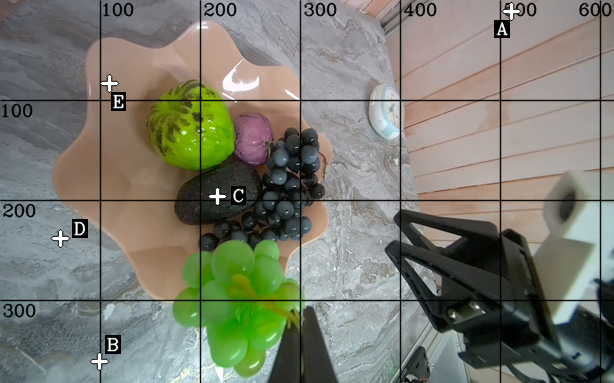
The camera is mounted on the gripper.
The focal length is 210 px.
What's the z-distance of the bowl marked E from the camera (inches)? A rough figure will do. approx. 7 inches
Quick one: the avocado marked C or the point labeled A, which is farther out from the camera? the point labeled A
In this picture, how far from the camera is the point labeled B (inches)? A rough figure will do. approx. 7 inches
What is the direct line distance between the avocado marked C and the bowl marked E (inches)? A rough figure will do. approx. 4 inches
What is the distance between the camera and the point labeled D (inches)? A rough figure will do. approx. 7 inches
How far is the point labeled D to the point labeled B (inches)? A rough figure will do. approx. 4 inches
